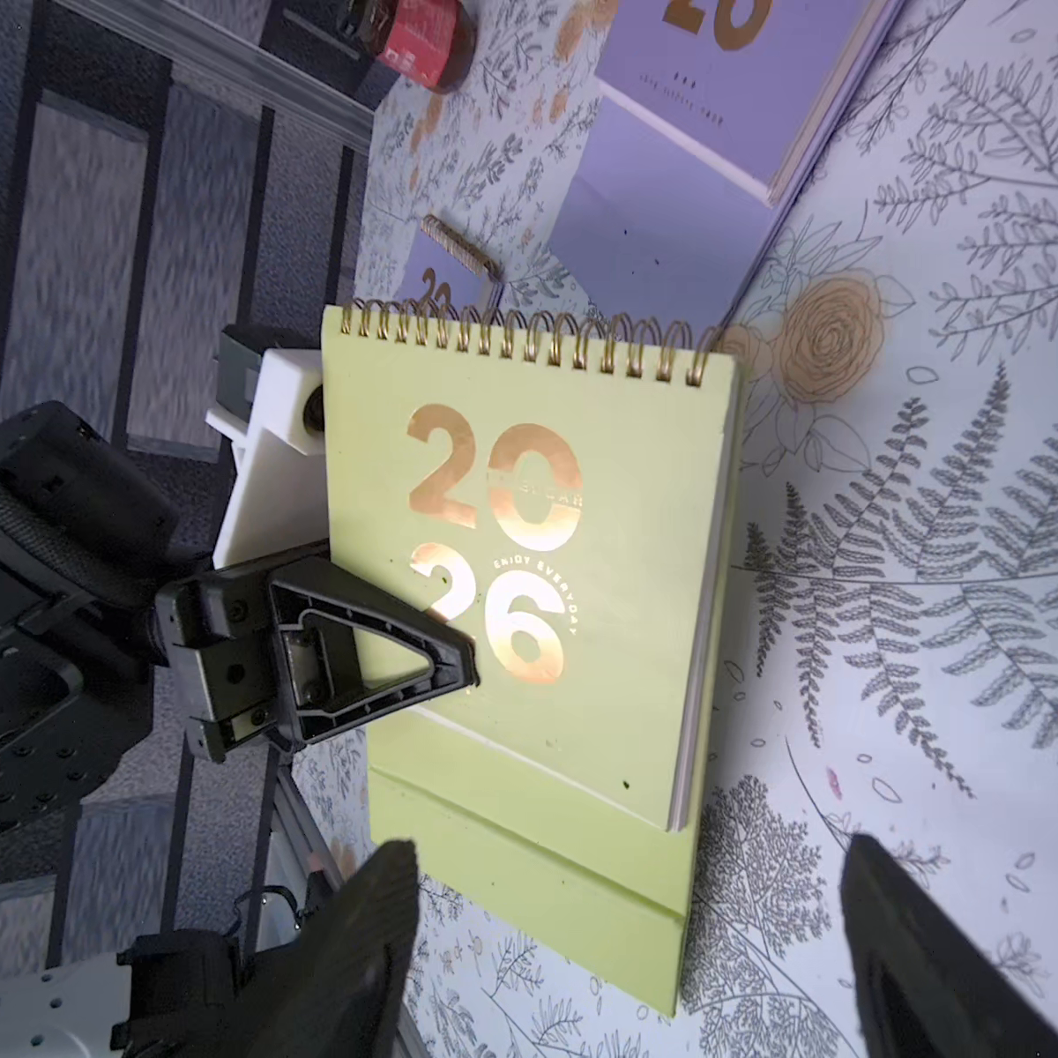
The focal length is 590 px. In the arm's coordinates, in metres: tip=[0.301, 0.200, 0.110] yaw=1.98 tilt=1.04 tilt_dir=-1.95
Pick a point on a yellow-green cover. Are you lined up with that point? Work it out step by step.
Yellow-green cover: pixel (525, 773)
Spot straight below the gripper: (914, 787)
Offset right in the picture ≈ -0.115 m
Offset up in the picture ≈ -0.008 m, after correcting for the viewing angle (in raw pixels, the point is above the landing spot)
Picture right, in the arm's axes = (cos(yaw), sin(yaw)) = (cos(1.98), sin(1.98)) = (-0.398, 0.917)
Picture up, in the arm's axes = (-sin(yaw), cos(yaw)) = (-0.917, -0.398)
Move = offset right · picture right + offset up · picture up = -0.115 · (-0.398, 0.917) + (-0.008) · (-0.917, -0.398) = (0.053, -0.102) m
New position = tip + move = (0.301, 0.200) + (0.053, -0.102) = (0.354, 0.098) m
Distance to move = √(0.053² + (-0.102)²) = 0.115 m
Lined up (within 0.02 m)? 0.115 ≥ 0.02, so no
